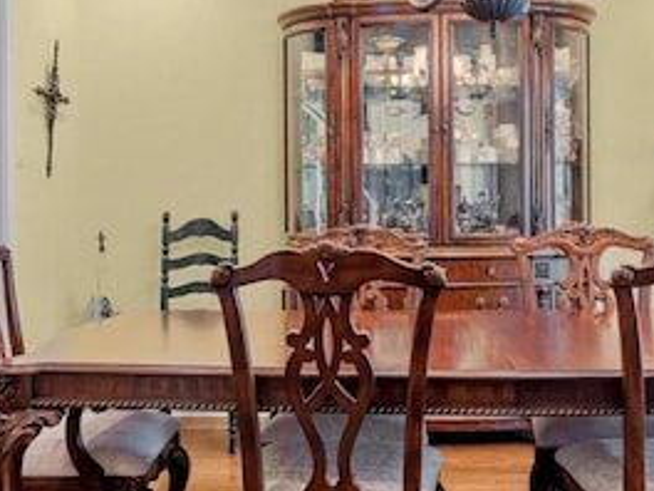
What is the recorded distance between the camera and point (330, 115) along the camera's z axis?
425 cm

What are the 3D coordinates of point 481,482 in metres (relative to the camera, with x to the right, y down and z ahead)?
(0.58, 0.88, 3.46)

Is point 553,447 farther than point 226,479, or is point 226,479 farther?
point 226,479

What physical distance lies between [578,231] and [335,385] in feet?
5.00

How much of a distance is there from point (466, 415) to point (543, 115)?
8.32 feet

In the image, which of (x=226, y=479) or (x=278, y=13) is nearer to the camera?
(x=226, y=479)

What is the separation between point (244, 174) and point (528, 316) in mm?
2191

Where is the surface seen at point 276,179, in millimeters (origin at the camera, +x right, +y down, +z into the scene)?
(-261, -346, 4666)

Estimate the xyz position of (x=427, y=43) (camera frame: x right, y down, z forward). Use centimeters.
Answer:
(47, -95, 417)

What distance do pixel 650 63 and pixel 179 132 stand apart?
96.8 inches

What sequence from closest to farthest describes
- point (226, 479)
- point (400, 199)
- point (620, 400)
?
point (620, 400)
point (226, 479)
point (400, 199)

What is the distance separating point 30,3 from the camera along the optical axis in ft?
13.3

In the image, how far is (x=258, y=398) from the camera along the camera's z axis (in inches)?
77.7

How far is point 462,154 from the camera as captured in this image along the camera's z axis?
421 centimetres

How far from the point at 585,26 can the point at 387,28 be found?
1.01 m

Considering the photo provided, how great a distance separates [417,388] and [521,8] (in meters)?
1.16

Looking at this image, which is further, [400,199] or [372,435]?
[400,199]

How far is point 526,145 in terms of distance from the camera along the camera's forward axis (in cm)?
421

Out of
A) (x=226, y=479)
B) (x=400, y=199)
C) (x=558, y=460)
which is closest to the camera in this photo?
(x=558, y=460)

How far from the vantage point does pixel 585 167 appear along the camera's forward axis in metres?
4.47

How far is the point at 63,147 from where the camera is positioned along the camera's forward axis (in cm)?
453

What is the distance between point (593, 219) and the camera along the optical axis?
462 centimetres

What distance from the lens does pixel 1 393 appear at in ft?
6.82
